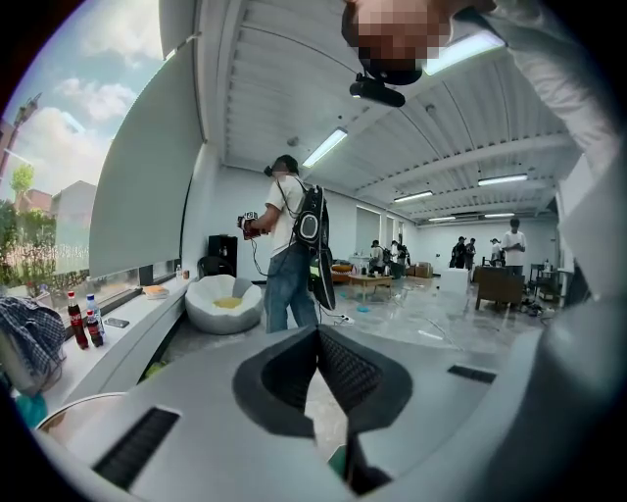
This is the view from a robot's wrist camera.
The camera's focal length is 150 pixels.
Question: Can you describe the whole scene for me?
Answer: This is a bright indoor room with white walls, a ribbed white ceiling with long lights, and a shiny floor, seen through a wide fisheye lens. A person in a white top and jeans stands with a dark backpack on, and several other people are farther back among tables and other furniture. On the left, drinks and other items sit on a ledge by a large window, with a gripper's dark padded jaws in the foreground.

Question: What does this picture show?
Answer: It shows a fisheye view from a gripper in a large white room where several people are standing around near furniture and a big window.

Question: Which is further off, the point at (390, 202) or the white beanbag at (225, 302)? Tell me briefly.
Answer: The farther one is the point at (390, 202).

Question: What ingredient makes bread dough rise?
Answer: Yeast.

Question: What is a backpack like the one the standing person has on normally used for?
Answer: It is used for carrying things on your back.

